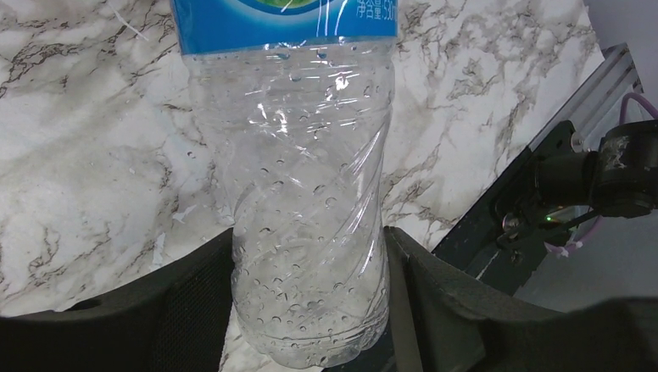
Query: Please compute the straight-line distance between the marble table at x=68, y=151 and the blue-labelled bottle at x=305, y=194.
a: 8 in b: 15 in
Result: a
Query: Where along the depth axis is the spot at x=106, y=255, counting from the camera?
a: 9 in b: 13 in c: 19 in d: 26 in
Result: a
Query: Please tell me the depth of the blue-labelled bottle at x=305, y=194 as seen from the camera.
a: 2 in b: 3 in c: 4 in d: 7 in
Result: c
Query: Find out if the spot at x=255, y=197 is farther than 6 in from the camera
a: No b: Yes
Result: a
